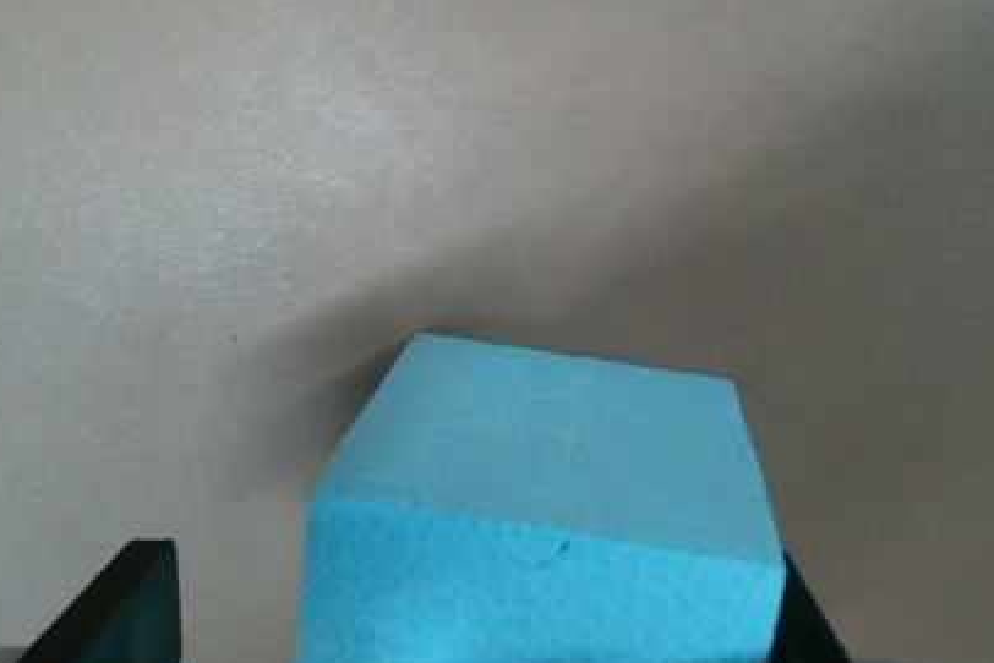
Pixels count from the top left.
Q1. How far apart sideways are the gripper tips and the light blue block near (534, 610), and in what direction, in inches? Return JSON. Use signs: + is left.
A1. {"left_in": -0.5}

